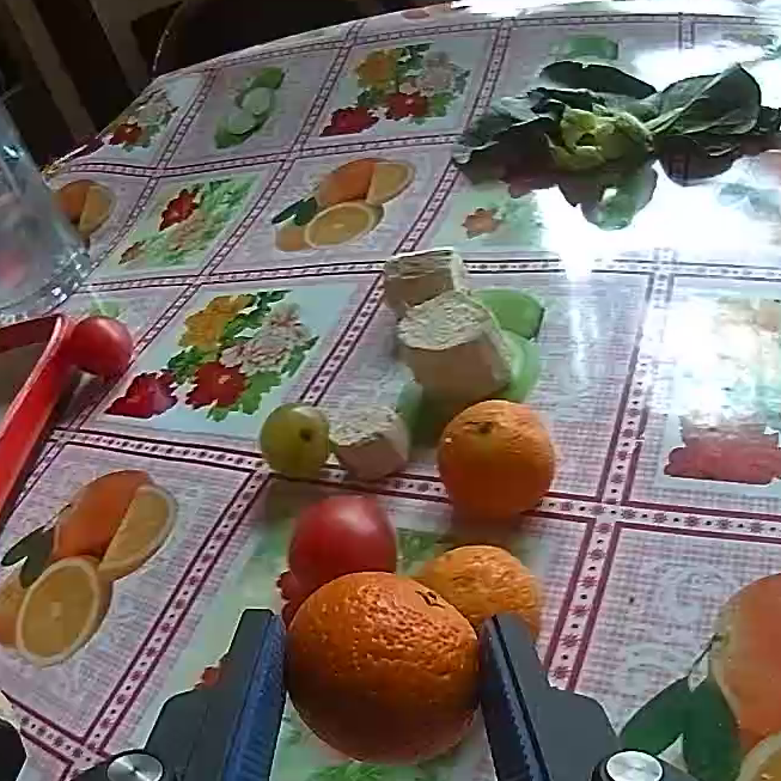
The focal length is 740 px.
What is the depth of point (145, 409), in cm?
32.2
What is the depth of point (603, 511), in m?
0.21
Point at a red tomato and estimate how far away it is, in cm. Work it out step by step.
Position in the image: (341, 534)
Endpoints: (288, 556), (390, 525)
Size in the image = sqrt((390 - 288)**2 + (556 - 525)**2) = 107 px
Physical size ~ 3.0 cm
Depth = focal length * physical size / size in the image = 740 * 3.0 / 107 = 20.7 cm
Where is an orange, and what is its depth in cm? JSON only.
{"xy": [380, 657], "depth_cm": 11.4}
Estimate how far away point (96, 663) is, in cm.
22.5
